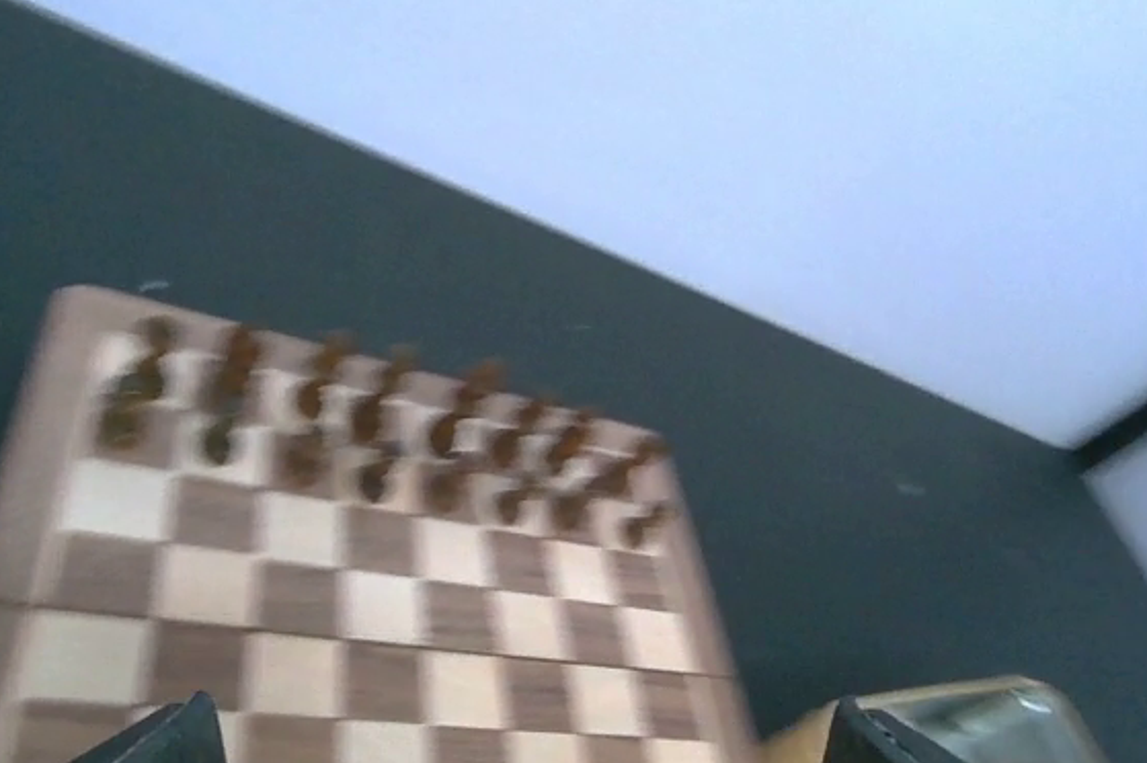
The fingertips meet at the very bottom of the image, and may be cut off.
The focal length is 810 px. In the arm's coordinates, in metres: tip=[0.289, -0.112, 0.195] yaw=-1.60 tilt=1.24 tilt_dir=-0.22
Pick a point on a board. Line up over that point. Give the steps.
Board: pixel (485, 723)
Going straight down, the gripper lands: below the image
Error right in the image ≈ 0.068 m
Error up in the image ≈ 0.087 m
Image right, in the arm's axes = (cos(yaw), sin(yaw)) = (cos(-1.60), sin(-1.60)) = (-0.029, -1.000)
Image up, in the arm's axes = (-sin(yaw), cos(yaw)) = (1.000, -0.029)
Move = error right * image right + error up * image up = 0.068 * (-0.029, -1.000) + 0.087 * (1.000, -0.029) = (0.085, -0.071) m
Goal = tip + move = (0.289, -0.112) + (0.085, -0.071) = (0.374, -0.183) m
Distance to move = sqrt(0.085^2 + (-0.071)^2) = 0.111 m
Lined up already (within 0.02 m)? 0.111 >= 0.02, so no
